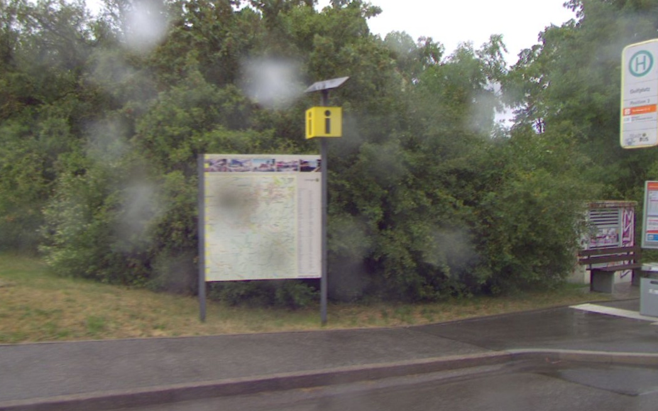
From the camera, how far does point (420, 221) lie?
31.6ft

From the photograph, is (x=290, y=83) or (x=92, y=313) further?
(x=290, y=83)

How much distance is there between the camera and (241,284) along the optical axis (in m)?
8.50

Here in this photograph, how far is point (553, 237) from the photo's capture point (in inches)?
415

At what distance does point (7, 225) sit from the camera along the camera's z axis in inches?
463

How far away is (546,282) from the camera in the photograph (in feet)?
35.8

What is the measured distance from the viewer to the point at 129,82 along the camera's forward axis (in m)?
10.8

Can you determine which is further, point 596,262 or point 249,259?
point 596,262

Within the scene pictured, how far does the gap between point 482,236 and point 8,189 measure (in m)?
8.99

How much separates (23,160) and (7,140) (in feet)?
2.91

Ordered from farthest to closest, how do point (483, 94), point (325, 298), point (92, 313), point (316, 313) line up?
point (483, 94), point (325, 298), point (316, 313), point (92, 313)

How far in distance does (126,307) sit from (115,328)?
0.77 meters

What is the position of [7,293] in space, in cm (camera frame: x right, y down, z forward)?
(-382, 100, 687)

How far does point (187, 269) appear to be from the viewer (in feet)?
29.6

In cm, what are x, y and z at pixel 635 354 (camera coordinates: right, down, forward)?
(337, 161, 747)

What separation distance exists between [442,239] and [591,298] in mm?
3158

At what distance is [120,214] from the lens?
30.3 feet

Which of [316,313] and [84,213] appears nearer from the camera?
[316,313]

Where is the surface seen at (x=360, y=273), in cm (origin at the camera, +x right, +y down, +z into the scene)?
(48, 105, 1008)

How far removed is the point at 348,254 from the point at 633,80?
14.4ft

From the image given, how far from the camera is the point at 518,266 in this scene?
34.8ft

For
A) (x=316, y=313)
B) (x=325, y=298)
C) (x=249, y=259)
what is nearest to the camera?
(x=249, y=259)

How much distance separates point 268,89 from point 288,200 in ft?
16.0
